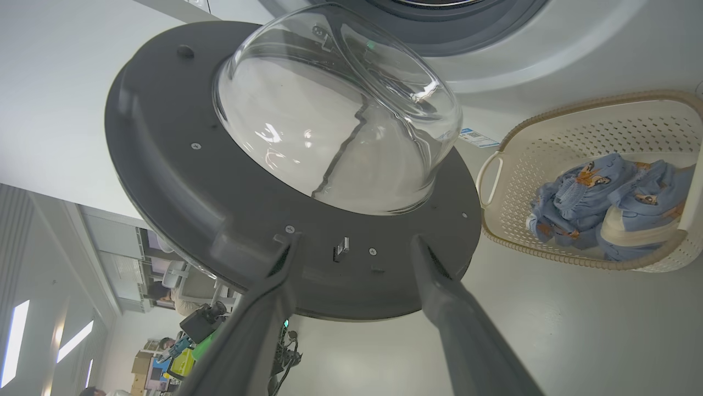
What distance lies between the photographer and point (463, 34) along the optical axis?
0.383 metres

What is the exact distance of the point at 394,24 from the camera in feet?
1.370

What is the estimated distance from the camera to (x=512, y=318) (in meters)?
0.519

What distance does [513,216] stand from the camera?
1.534ft

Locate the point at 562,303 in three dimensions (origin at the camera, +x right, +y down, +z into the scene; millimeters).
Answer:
(358, 179, 448)

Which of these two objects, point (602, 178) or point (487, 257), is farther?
point (487, 257)

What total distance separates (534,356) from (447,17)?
576mm

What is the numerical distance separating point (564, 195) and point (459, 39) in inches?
10.88

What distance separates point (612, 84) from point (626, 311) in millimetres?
318

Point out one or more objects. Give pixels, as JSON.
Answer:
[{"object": "person", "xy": [164, 291]}, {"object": "glass bowl", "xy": [329, 109]}]

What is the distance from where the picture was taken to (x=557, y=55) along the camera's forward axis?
342 millimetres

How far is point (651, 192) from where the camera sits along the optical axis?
0.290 meters

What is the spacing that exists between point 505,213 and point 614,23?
29.4 centimetres

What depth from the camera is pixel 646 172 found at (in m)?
0.302

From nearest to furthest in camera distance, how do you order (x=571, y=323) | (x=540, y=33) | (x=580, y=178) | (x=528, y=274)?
1. (x=540, y=33)
2. (x=580, y=178)
3. (x=571, y=323)
4. (x=528, y=274)

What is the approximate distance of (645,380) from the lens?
12.80 inches

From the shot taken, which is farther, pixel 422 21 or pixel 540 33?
pixel 422 21

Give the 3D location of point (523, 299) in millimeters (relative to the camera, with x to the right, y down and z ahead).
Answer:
(330, 194, 511)
